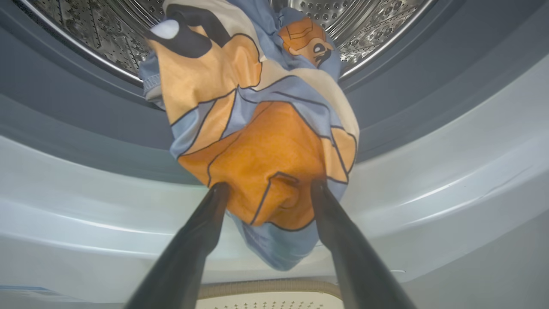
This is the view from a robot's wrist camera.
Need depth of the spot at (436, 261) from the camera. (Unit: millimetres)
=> 184
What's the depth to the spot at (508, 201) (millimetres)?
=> 119
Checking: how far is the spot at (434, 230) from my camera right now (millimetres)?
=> 142
